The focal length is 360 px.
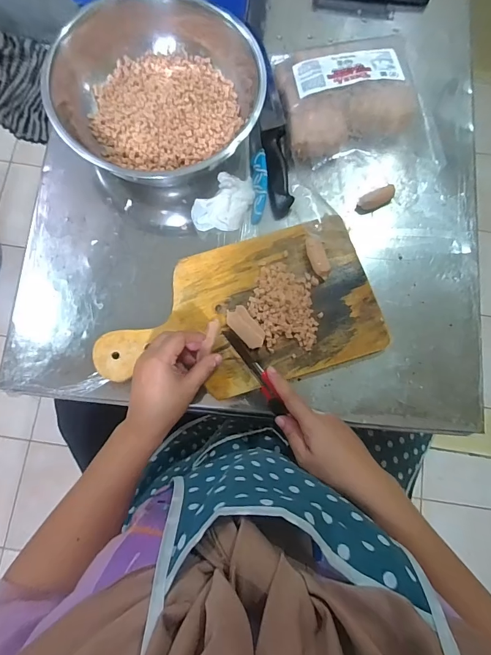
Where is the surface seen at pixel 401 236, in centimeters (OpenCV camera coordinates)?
(21.0, -12.3, 48.5)

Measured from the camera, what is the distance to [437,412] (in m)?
0.44

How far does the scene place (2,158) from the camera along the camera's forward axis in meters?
1.26

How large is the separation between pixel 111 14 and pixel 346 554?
0.95 metres

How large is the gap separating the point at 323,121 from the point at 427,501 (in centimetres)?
127.6

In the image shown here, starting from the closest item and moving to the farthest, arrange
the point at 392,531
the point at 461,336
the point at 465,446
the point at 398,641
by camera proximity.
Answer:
the point at 398,641 < the point at 392,531 < the point at 461,336 < the point at 465,446

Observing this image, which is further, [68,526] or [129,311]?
[129,311]

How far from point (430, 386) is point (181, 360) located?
30.7cm

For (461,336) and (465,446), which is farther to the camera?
(465,446)

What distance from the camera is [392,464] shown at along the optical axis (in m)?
0.54

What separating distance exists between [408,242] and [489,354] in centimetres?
108.3

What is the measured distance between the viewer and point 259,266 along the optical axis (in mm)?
457

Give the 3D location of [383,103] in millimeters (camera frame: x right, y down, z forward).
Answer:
(180, -293, 469)

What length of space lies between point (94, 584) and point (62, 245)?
39.0 cm

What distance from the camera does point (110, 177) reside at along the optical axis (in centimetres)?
48.3

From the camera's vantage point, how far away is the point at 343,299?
0.45 metres

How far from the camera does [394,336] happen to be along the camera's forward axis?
0.46m

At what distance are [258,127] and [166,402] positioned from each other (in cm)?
40.2

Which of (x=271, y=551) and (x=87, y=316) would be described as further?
(x=87, y=316)

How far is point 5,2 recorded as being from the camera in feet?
4.07

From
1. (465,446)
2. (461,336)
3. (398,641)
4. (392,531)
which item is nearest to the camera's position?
(398,641)

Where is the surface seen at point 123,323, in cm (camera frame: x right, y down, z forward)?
(-15.6, -0.5, 46.0)

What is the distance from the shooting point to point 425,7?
22.03 inches
